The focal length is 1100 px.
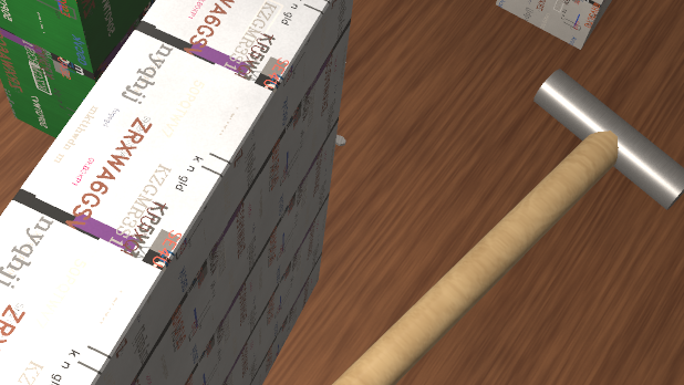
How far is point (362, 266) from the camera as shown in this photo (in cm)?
65.5

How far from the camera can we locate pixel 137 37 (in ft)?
1.205

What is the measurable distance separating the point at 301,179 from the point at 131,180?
5.30 inches

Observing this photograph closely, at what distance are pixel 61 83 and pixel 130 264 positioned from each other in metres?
0.307

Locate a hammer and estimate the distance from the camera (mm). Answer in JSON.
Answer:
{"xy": [503, 248], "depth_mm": 639}

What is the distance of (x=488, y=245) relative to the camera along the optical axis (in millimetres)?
640

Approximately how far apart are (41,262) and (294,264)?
228mm

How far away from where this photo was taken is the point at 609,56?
0.740 metres

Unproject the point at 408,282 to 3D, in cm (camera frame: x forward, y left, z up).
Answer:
(65.2, -4.0, -5.4)

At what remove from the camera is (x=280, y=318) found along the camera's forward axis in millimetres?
575

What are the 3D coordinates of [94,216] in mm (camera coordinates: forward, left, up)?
(336, 75, -7)

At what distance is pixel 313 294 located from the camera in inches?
25.37

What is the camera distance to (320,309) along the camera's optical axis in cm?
64.1

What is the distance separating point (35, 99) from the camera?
646mm
